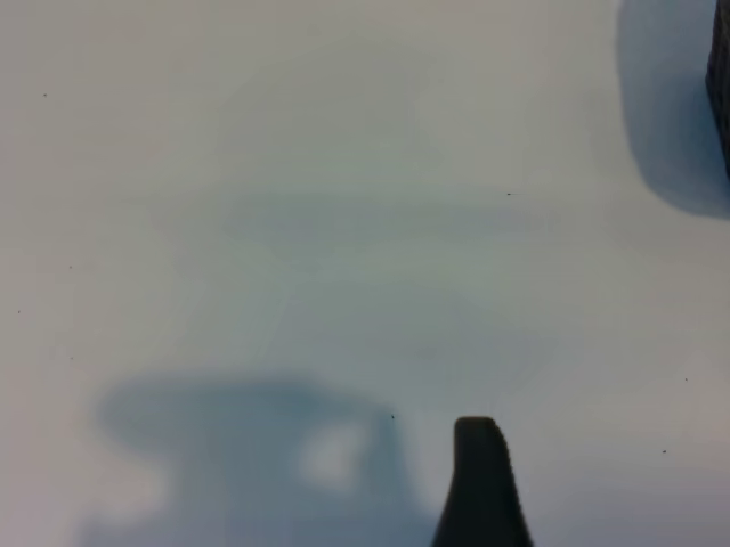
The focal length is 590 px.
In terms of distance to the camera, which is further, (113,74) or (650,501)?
(113,74)

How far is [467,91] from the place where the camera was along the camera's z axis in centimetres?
39.4

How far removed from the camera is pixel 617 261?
1.107 feet

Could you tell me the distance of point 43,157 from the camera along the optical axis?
1.228ft

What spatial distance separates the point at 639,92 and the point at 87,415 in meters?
0.391

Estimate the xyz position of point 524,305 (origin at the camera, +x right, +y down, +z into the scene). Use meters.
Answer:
(0.084, 0.026, 0.327)

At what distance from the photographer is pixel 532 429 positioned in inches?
11.89

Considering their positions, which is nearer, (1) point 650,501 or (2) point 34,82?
(1) point 650,501

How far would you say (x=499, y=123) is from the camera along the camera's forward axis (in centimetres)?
38.2

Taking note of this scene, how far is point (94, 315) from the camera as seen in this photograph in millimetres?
332

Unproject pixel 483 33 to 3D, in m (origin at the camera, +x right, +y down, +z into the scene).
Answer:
(0.079, -0.160, 0.421)

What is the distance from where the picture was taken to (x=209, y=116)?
15.21 inches

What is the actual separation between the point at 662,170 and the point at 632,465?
180 millimetres

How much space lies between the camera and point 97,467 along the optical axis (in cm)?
30.7

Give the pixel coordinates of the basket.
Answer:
(721,90)

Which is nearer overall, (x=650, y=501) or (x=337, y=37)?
(x=650, y=501)

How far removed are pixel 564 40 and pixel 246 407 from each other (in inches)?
12.81

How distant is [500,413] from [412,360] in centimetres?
5.2
